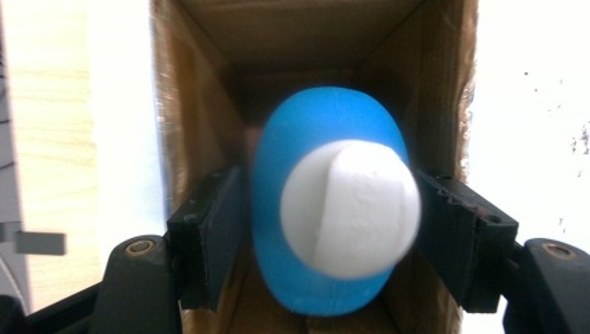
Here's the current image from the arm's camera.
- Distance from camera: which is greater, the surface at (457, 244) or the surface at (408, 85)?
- The surface at (408, 85).
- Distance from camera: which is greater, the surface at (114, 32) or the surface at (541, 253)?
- The surface at (114, 32).
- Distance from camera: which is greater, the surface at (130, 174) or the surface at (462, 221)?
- The surface at (130, 174).
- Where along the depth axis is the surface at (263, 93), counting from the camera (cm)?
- 25 centimetres.
